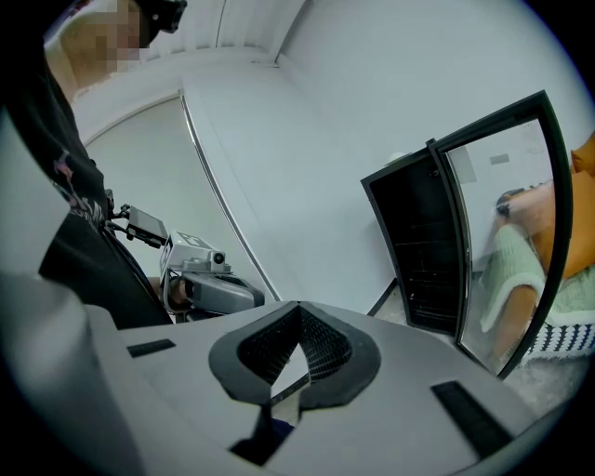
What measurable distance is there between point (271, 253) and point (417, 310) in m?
0.926

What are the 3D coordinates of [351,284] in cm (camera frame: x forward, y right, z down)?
(90.1, 35.8, 33.8)

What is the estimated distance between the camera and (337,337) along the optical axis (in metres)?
0.064

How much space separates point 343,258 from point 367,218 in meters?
0.375

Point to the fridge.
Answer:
[418,242]

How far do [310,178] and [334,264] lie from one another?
0.563 meters

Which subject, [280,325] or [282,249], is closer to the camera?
[280,325]

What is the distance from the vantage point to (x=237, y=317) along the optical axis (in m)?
0.075

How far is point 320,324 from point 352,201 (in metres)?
0.995

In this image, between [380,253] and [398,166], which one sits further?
[380,253]

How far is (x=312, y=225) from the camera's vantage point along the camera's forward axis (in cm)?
83.0

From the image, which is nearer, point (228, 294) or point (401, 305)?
point (228, 294)

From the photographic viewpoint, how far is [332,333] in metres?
0.069

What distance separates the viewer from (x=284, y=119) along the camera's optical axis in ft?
2.681

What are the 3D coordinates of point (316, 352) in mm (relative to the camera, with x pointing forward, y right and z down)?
(80, 12, 81)

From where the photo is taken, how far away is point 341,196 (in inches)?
36.37

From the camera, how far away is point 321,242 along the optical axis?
2.759ft

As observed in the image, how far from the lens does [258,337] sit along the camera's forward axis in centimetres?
6.4
